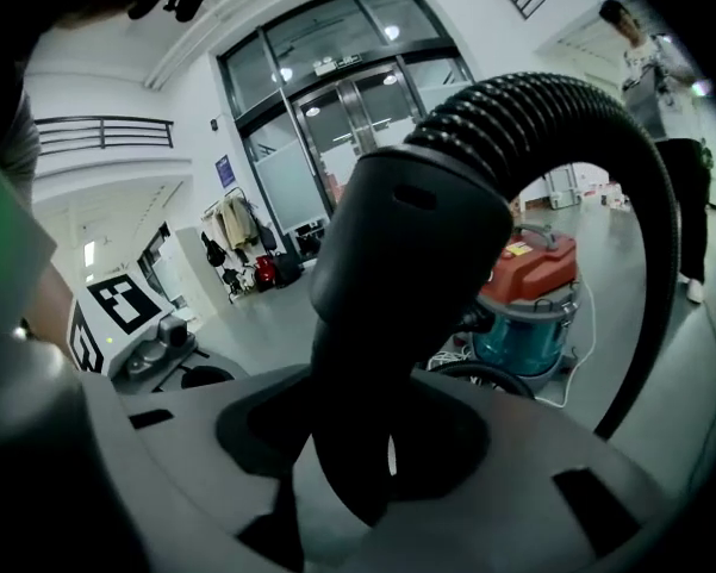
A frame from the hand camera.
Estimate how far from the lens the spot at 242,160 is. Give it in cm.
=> 206.6 cm
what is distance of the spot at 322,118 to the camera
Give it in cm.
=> 195.7 cm
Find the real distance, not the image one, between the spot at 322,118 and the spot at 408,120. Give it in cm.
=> 120.7 cm
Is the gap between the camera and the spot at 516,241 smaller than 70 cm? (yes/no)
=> yes
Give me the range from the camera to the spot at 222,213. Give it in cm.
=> 200.4 cm
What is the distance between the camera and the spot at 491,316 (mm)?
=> 422 mm
